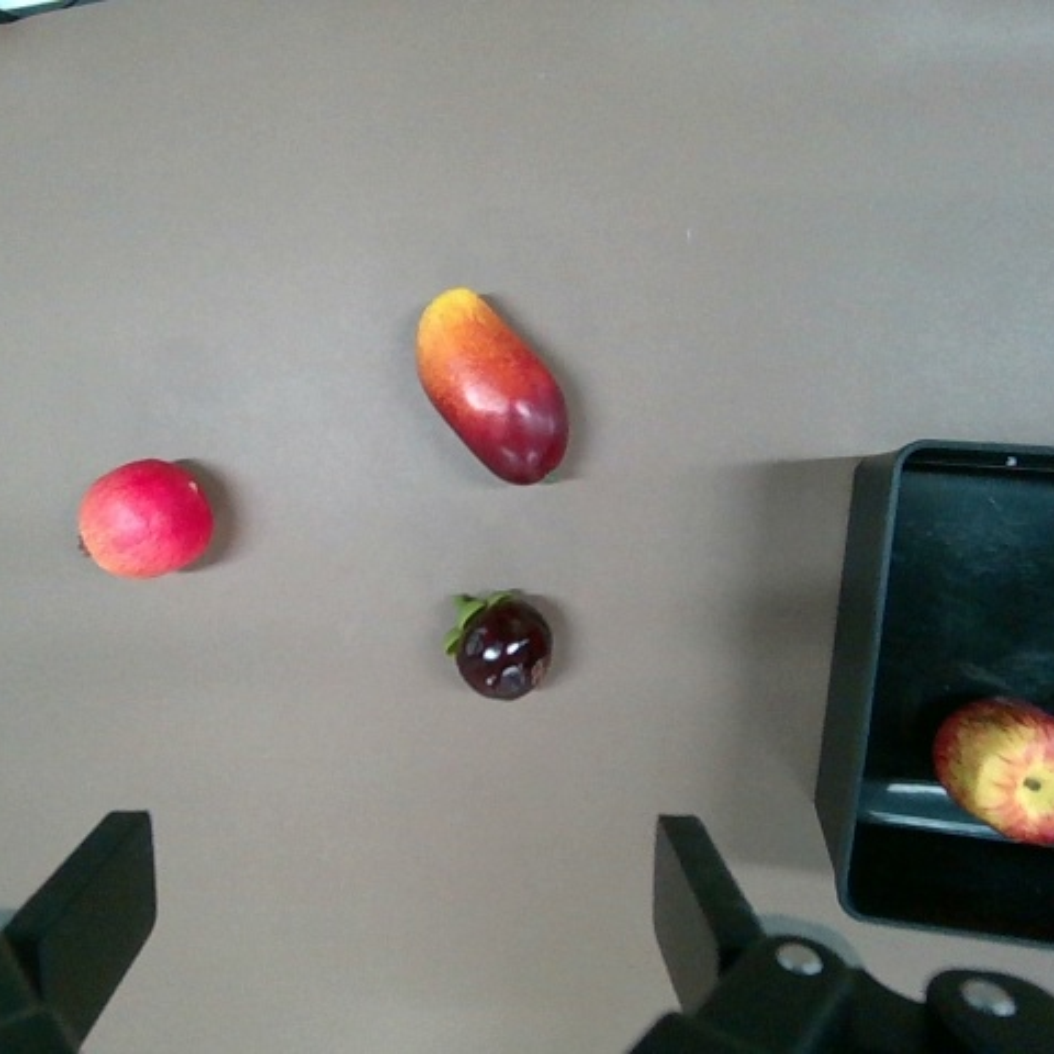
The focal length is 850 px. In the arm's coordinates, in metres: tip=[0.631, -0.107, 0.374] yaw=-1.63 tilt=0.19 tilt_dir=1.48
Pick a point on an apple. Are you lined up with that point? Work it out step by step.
Apple: at (1024, 769)
Where the gripper would land: (558, 584)
Offset right in the picture ≈ 0.243 m
Offset up in the picture ≈ -0.086 m
Picture right, in the arm's axes = (cos(yaw), sin(yaw)) = (cos(-1.63), sin(-1.63)) = (-0.059, -0.998)
Picture up, in the arm's axes = (-sin(yaw), cos(yaw)) = (0.998, -0.059)
Move = offset right × picture right + offset up × picture up = 0.243 × (-0.059, -0.998) + (-0.086) × (0.998, -0.059) = (-0.100, -0.237) m
New position = tip + move = (0.631, -0.107) + (-0.100, -0.237) = (0.531, -0.344) m
Length of the move = √((-0.100)² + (-0.237)²) = 0.257 m
Lined up (within 0.02 m)? 0.257 ≥ 0.02, so no
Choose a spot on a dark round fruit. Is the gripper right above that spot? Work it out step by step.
Dark round fruit: at (506, 637)
Where the gripper would land: (558, 584)
Offset right in the picture ≈ -0.027 m
Offset up in the picture ≈ -0.025 m
Picture right, in the arm's axes = (cos(yaw), sin(yaw)) = (cos(-1.63), sin(-1.63)) = (-0.059, -0.998)
Picture up, in the arm's axes = (-sin(yaw), cos(yaw)) = (0.998, -0.059)
Move = offset right × picture right + offset up × picture up = -0.027 × (-0.059, -0.998) + (-0.025) × (0.998, -0.059) = (-0.023, 0.028) m
New position = tip + move = (0.631, -0.107) + (-0.023, 0.028) = (0.608, -0.079) m
Length of the move = √((-0.023)² + 0.028²) = 0.036 m
Lined up (within 0.02 m)? 0.036 ≥ 0.02, so no
